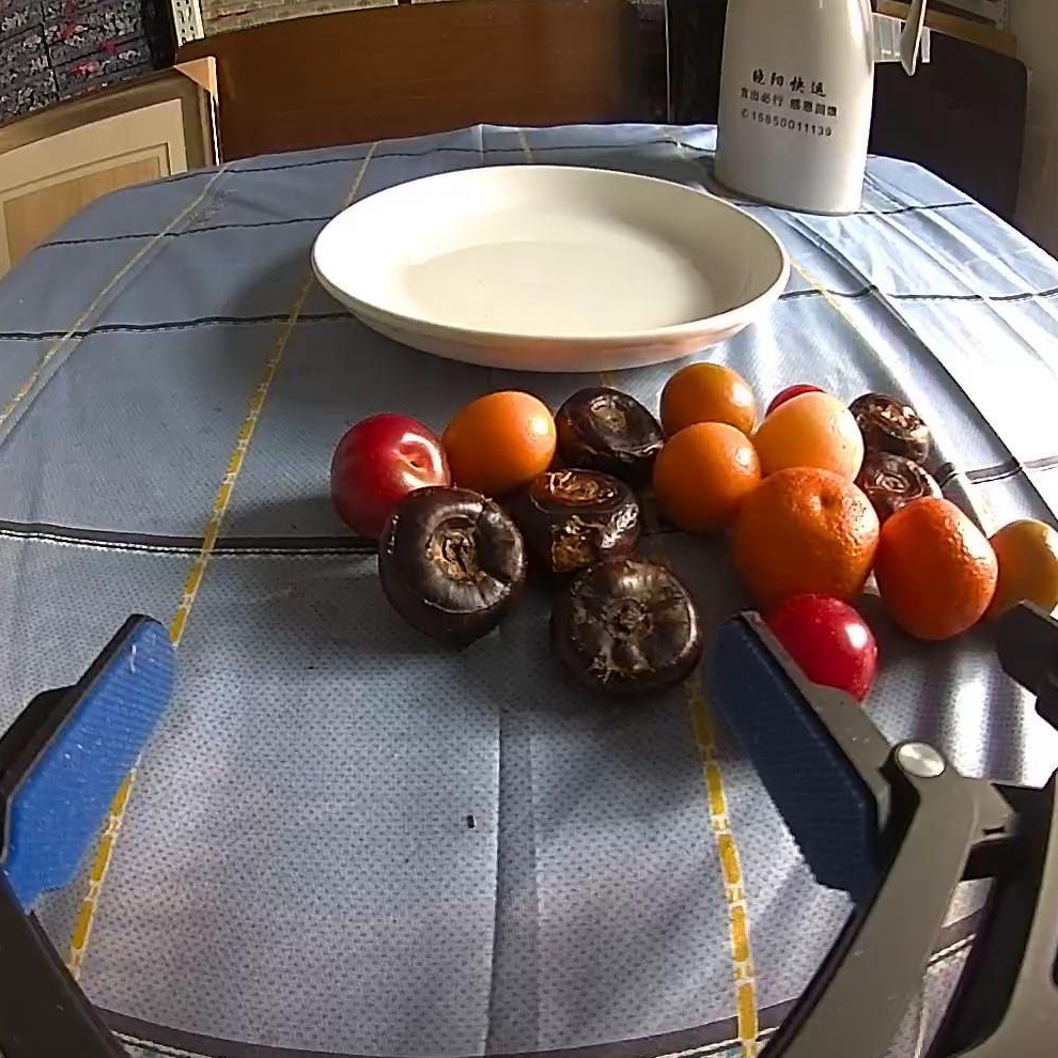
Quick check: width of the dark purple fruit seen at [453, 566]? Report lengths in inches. 1.6 inches
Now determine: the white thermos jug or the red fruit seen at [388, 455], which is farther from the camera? the white thermos jug
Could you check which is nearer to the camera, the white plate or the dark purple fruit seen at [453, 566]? the dark purple fruit
